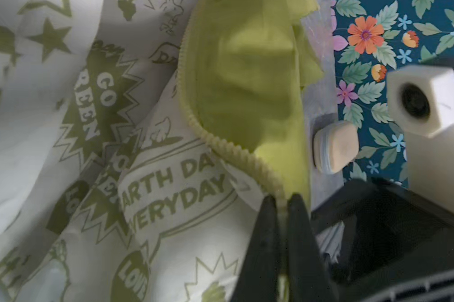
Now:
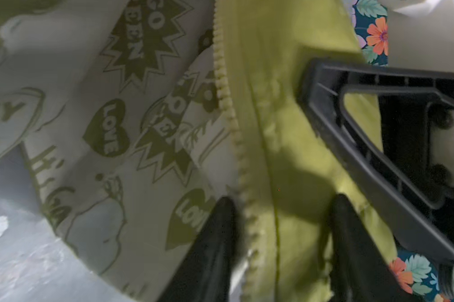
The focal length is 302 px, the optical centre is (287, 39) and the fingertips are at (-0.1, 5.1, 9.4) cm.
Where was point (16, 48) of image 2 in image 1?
out of view
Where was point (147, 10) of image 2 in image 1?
[98, 90]
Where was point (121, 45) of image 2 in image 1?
[76, 130]
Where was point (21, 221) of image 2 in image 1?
out of view
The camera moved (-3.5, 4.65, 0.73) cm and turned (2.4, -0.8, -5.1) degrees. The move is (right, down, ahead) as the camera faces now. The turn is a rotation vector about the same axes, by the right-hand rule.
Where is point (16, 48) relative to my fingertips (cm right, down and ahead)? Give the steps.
Match in image 1: out of view, so can't triangulate
Estimated depth ≈ 9.3 cm
Right of the camera = (x - centre x) × depth / focal length = (16 - 287) × 9.3 / 302 = -8.3 cm
Down from the camera = (y - centre y) × depth / focal length = (48 - 39) × 9.3 / 302 = 0.3 cm
Offset = (right, down, depth) - fingertips = (-8.3, 0.3, 9.3) - (-0.1, 5.1, 9.4) = (-8.2, -4.8, -0.1) cm
Between the fingers? no
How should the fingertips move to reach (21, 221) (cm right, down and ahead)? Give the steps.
Match in image 1: out of view, so can't triangulate
Estimated depth ≈ 13.5 cm
Right of the camera ≈ -11.9 cm
Down from the camera ≈ 7.7 cm
Offset = (right, down, depth) - fingertips = (-11.9, 7.7, 13.5) - (-0.1, 5.1, 9.4) = (-11.8, 2.6, 4.1) cm
Between the fingers? no
